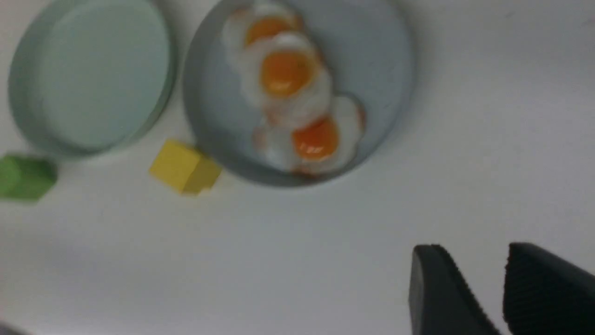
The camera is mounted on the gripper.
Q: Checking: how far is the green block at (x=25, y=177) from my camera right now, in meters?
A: Roughly 0.377 meters.
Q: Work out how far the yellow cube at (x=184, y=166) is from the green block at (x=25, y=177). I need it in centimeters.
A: Estimated: 16.4 centimeters.
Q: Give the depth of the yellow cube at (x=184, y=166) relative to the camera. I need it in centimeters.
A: About 32.5 centimeters from the camera.
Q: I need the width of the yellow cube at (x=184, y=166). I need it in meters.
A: Somewhere near 0.049 meters.
